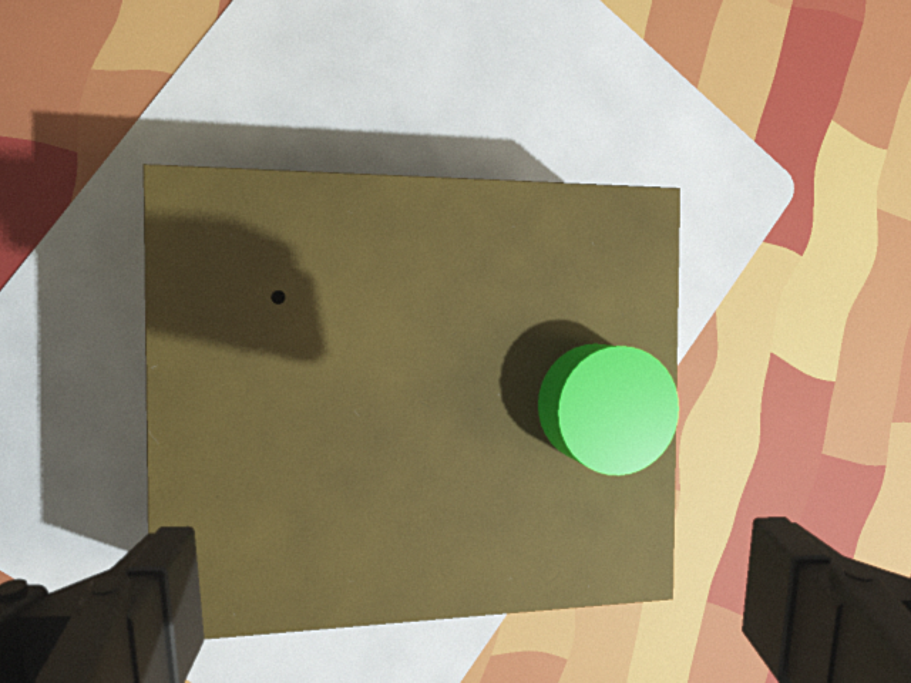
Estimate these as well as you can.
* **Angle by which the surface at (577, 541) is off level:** 0 degrees
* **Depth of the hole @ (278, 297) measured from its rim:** 9 millimetres
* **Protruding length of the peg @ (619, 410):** 20 millimetres
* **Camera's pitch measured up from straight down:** 13 degrees
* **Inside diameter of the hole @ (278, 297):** 5 millimetres
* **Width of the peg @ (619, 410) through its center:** 44 millimetres
